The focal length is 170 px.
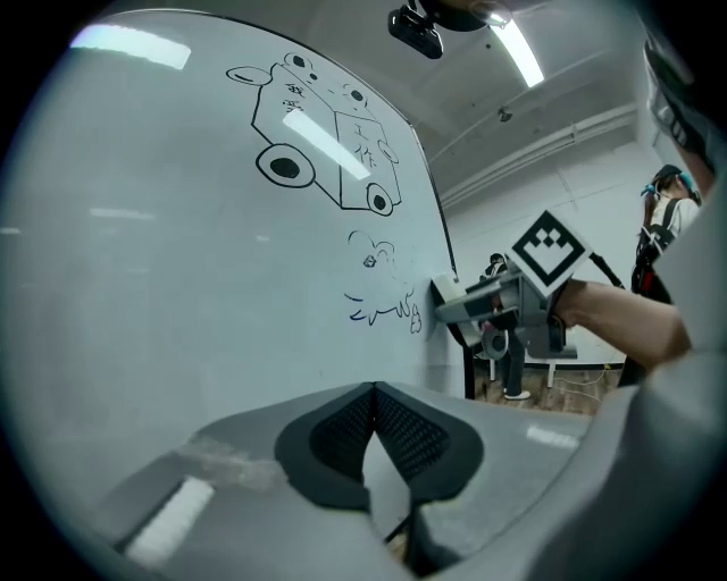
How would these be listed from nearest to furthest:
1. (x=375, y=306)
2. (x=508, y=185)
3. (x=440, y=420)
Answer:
1. (x=440, y=420)
2. (x=375, y=306)
3. (x=508, y=185)

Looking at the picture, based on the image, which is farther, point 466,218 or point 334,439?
point 466,218

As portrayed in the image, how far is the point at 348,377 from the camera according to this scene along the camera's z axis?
0.129m

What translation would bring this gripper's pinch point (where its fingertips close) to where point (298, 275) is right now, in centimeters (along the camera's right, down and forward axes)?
(-5.8, -6.7, 0.4)

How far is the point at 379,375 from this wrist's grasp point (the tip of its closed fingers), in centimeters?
5.0

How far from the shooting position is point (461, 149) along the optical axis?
1.752m

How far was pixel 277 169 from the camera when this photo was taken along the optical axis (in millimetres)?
108

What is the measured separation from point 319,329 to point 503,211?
2564mm

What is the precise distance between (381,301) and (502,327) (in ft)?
0.553

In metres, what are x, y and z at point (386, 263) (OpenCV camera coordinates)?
(0.019, -0.035, 0.187)

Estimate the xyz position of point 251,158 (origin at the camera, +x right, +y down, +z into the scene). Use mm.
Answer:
(-89, -104, 93)

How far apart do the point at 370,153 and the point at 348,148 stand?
4.8cm

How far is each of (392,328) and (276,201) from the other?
15.6cm

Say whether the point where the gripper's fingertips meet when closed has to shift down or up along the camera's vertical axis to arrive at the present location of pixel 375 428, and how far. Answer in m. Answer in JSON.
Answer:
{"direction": "down", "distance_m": 0.036}

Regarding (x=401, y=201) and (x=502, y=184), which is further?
(x=502, y=184)

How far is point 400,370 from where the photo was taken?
0.177 meters

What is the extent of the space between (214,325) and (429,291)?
25.3cm

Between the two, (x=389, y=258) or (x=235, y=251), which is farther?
(x=389, y=258)

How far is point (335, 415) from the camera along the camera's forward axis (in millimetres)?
67

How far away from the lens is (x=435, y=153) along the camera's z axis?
1.968 m

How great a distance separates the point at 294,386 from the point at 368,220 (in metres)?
0.168

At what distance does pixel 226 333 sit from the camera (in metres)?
0.077

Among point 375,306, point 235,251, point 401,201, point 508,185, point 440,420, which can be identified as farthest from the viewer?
point 508,185

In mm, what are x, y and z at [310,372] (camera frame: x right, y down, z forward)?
(-41, 53, 108)

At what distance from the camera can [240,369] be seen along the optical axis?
0.078 meters

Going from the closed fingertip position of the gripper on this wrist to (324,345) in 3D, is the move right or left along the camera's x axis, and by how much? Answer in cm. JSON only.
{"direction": "left", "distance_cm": 4.1}

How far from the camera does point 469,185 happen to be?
1.932 metres
